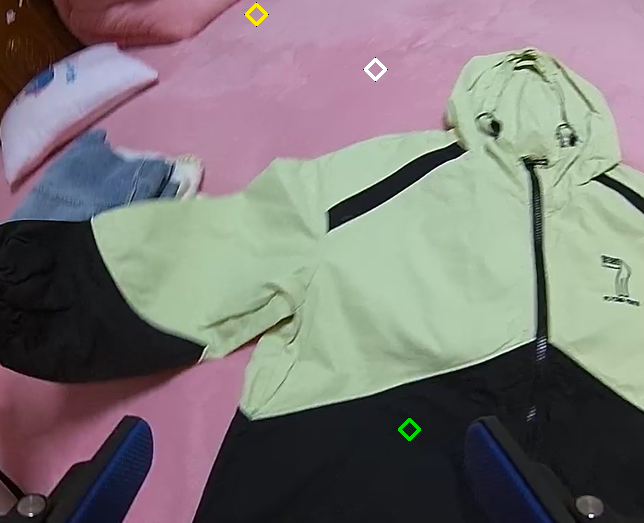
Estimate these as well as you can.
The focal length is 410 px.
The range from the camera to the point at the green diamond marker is 34.0 centimetres.
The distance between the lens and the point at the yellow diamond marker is 93.0 centimetres.
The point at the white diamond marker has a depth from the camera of 64.7 centimetres.
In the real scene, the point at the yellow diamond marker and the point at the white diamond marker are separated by 50.7 centimetres, point to point.
